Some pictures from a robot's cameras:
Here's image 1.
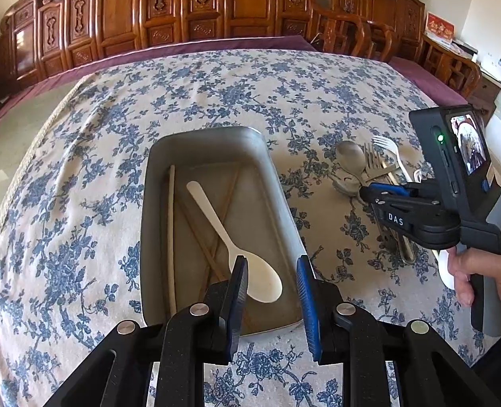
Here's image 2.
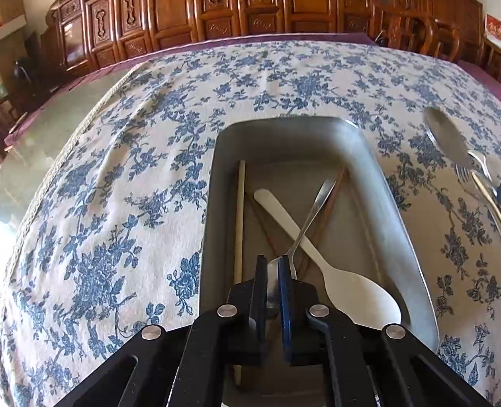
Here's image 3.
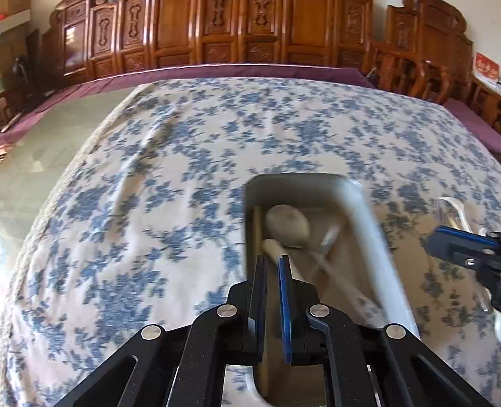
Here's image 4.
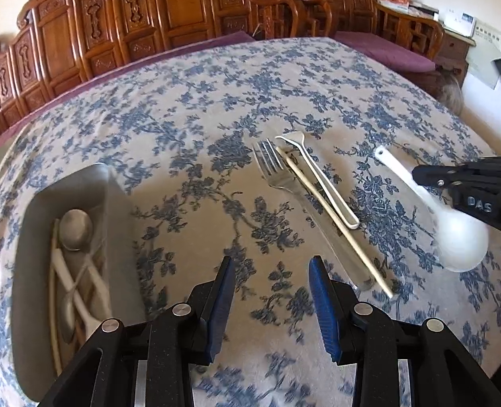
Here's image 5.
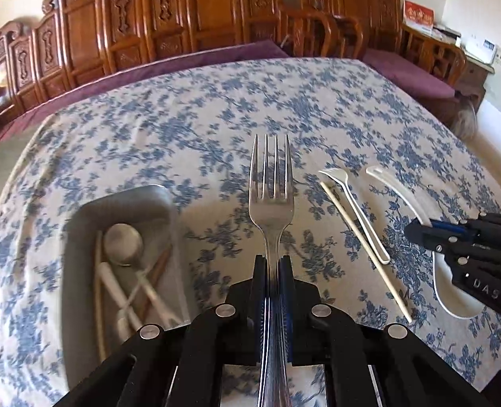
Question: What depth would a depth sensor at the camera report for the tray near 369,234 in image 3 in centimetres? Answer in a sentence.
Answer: From where the picture was taken, the tray near 369,234 in image 3 is about 21.0 cm away.

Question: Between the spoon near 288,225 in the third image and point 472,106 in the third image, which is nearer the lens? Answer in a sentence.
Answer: Of point 472,106 in the third image and the spoon near 288,225 in the third image, the one in front from the camera's view is the spoon near 288,225 in the third image.

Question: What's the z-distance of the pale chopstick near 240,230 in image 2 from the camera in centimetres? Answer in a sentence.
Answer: The image puts the pale chopstick near 240,230 in image 2 at a depth of 19.2 cm.

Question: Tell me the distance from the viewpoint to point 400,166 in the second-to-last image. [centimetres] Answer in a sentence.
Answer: From the lens, point 400,166 in the second-to-last image is about 23.1 cm away.

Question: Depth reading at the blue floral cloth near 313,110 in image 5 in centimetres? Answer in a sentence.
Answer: In camera coordinates, the blue floral cloth near 313,110 in image 5 has a depth of 40.5 cm.

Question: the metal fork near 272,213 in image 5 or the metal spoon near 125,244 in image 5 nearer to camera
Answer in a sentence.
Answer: Out of the metal fork near 272,213 in image 5 and the metal spoon near 125,244 in image 5, closest to the camera is the metal fork.

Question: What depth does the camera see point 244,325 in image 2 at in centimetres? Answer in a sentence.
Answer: From the lens, point 244,325 in image 2 is about 7.8 cm away.

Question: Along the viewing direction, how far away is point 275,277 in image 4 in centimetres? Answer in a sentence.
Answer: The camera sees point 275,277 in image 4 at a depth of 18.0 cm.

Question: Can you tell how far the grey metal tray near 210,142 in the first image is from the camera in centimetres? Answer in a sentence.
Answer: The grey metal tray near 210,142 in the first image appears at a camera distance of 26.9 cm.

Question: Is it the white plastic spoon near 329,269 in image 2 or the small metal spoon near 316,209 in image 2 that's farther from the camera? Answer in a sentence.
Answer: Between the white plastic spoon near 329,269 in image 2 and the small metal spoon near 316,209 in image 2, the more distant from the lens is the small metal spoon.

